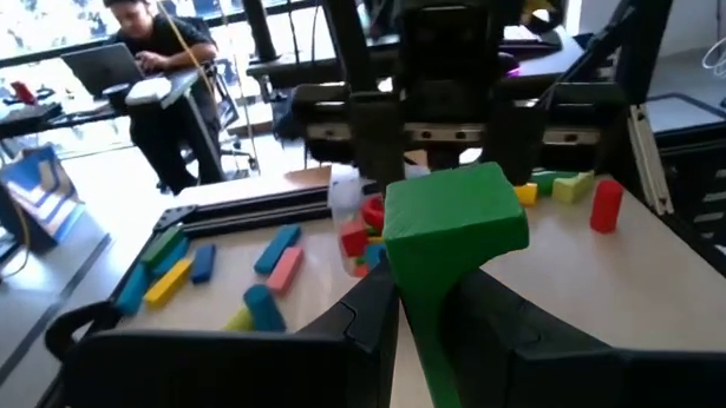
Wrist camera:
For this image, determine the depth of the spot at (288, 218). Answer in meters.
0.61 meters
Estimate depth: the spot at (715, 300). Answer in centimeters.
38 centimeters
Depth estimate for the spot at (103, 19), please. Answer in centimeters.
273 centimeters
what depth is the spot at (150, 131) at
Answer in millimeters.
2067 millimeters
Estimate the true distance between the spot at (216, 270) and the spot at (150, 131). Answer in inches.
73 inches
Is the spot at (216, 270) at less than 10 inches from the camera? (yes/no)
no
